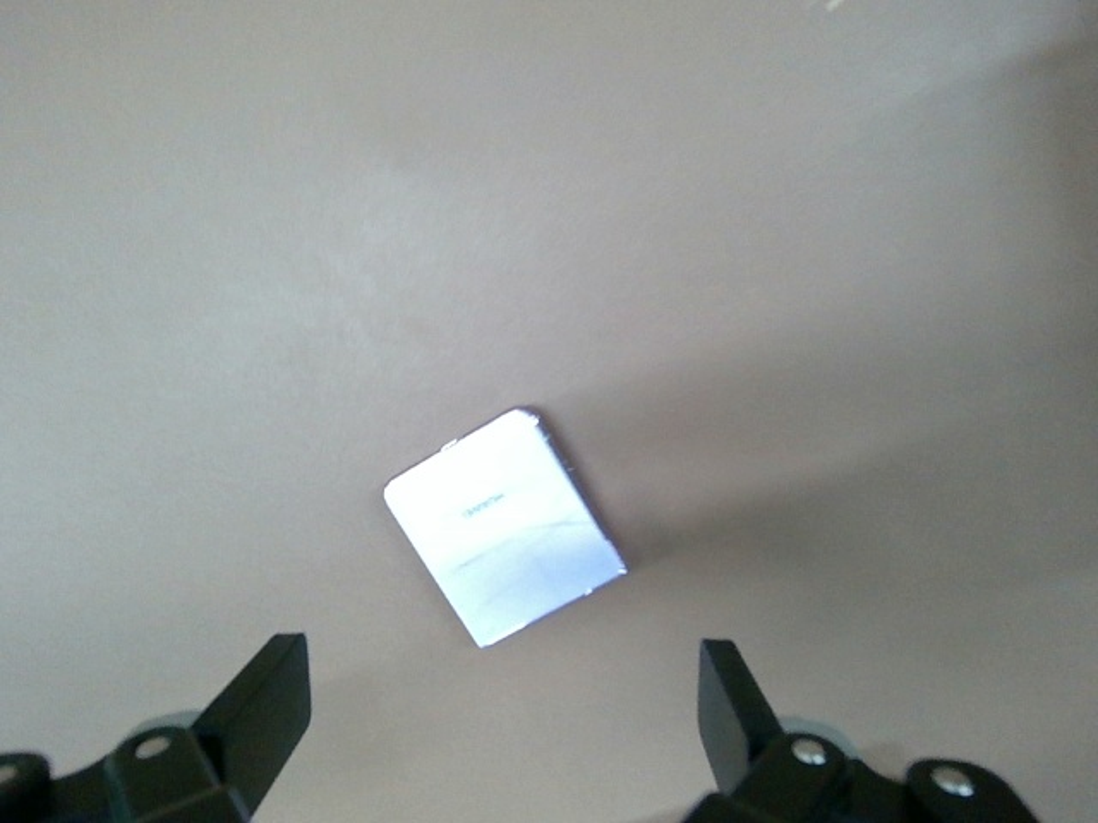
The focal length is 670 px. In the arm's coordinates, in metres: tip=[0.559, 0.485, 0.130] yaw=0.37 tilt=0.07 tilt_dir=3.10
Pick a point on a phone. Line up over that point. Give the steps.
Phone: pixel (503, 527)
Going straight down, the gripper lands at: (543, 529)
Error right in the picture ≈ -0.017 m
Error up in the picture ≈ 0.001 m
Picture right, in the arm's axes = (cos(yaw), sin(yaw)) = (cos(0.37), sin(0.37)) = (0.932, 0.362)
Picture up, in the arm's axes = (-sin(yaw), cos(yaw)) = (-0.362, 0.932)
Move = error right × picture right + error up × picture up = -0.017 × (0.932, 0.362) + 0.001 × (-0.362, 0.932) = (-0.016, -0.005) m
New position = tip + move = (0.559, 0.485) + (-0.016, -0.005) = (0.543, 0.480) m
Distance to move = √((-0.016)² + (-0.005)²) = 0.017 m
Lined up before moving (within 0.02 m)? 0.017 < 0.02, so yes
